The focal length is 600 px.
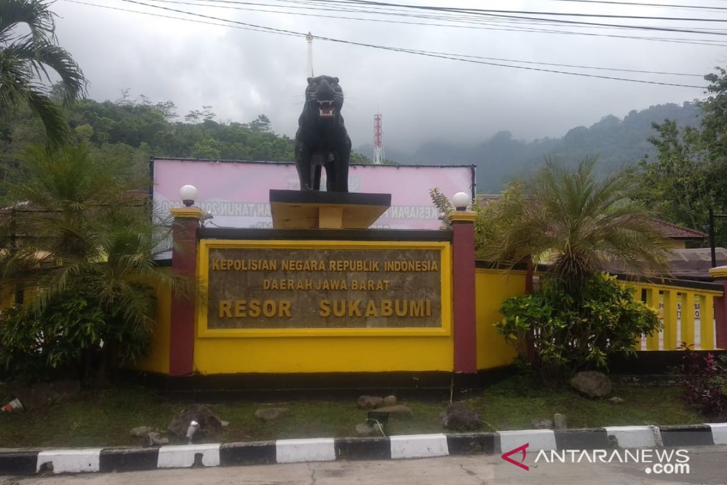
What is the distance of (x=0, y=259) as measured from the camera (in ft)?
20.3

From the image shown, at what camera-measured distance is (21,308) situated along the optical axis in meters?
6.17

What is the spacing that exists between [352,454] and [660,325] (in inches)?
155

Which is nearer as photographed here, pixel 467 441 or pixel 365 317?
pixel 467 441

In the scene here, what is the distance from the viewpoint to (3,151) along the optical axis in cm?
2702

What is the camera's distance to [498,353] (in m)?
7.36

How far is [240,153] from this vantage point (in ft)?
116

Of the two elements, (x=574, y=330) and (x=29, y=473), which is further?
(x=574, y=330)

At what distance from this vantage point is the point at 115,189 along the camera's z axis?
6.65 metres

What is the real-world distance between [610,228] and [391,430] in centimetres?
323

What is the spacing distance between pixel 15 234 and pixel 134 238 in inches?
49.6

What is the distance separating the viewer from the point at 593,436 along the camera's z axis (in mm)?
5547

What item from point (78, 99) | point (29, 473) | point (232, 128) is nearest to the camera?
point (29, 473)

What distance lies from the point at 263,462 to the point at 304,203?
10.6ft

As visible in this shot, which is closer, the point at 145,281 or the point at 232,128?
the point at 145,281

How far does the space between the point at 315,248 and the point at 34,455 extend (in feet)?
11.2

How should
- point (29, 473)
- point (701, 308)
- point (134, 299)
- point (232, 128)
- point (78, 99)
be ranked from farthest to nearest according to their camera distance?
1. point (232, 128)
2. point (78, 99)
3. point (701, 308)
4. point (134, 299)
5. point (29, 473)

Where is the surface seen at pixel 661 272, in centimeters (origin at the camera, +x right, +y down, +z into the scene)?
(330, 33, 666)

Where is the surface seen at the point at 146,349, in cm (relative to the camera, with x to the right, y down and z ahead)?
(-239, 118, 662)

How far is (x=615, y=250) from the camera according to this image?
6.62 m

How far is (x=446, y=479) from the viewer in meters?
4.62

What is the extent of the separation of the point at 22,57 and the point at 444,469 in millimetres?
7804

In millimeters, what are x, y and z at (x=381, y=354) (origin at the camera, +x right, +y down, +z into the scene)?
(205, 1283, 6918)
